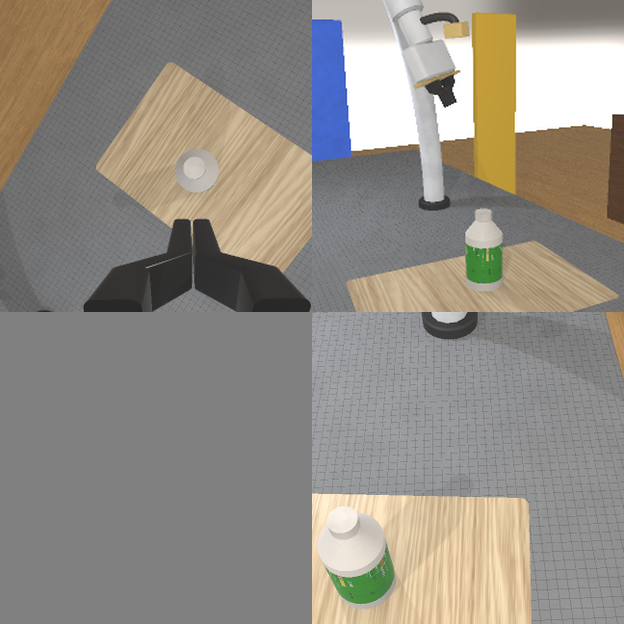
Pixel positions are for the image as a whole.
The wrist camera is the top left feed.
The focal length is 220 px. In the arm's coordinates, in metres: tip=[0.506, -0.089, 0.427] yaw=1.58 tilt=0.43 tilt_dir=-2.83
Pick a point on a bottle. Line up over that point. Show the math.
Bottle: pixel (196, 170)
Going straight down, the gripper lands at: (208, 201)
Offset right in the picture ≈ -0.012 m
Offset up in the picture ≈ 0.049 m
Picture right, in the arm's axes = (cos(yaw), sin(yaw)) = (cos(1.58), sin(1.58)) = (-0.009, 1.000)
Picture up, in the arm's axes = (-sin(yaw), cos(yaw)) = (-1.000, -0.009)
Move = offset right × picture right + offset up × picture up = -0.012 × (-0.009, 1.000) + 0.049 × (-1.000, -0.009) = (-0.049, -0.012) m
Target = tip + move = (0.506, -0.089) + (-0.049, -0.012) = (0.457, -0.101) m
Distance to move = √((-0.049)² + (-0.012)²) = 0.050 m
Lined up before moving (within 0.02 m)? 0.050 ≥ 0.02, so no
